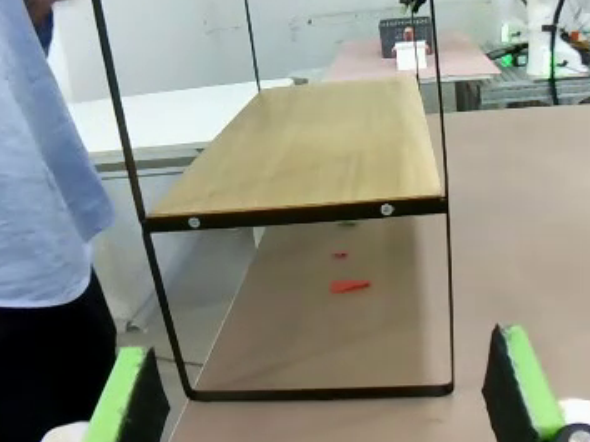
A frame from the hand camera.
Of the two, the spot at pixel column 400, row 354 and the spot at pixel column 332, row 10, the farther is the spot at pixel column 332, row 10.
In this image, the depth of the shelf at column 309, row 152 is roughly 48 cm.
In this image, the depth of the spot at pixel column 194, row 35 is roughly 321 cm.
Of the spot at pixel column 402, row 20 and the spot at pixel column 302, row 439, nearest the camera position is the spot at pixel column 302, row 439.
A string stretched from the shelf at column 309, row 152 to the spot at pixel column 332, row 10 would measure 322 cm.
The spot at pixel column 257, row 371 appears at a camera distance of 49 cm.
The actual distance between the spot at pixel column 402, row 20 and the spot at pixel column 400, row 354 is close to 192 cm.
The distance from the camera to the spot at pixel column 485, row 157 comes out to 88 cm.
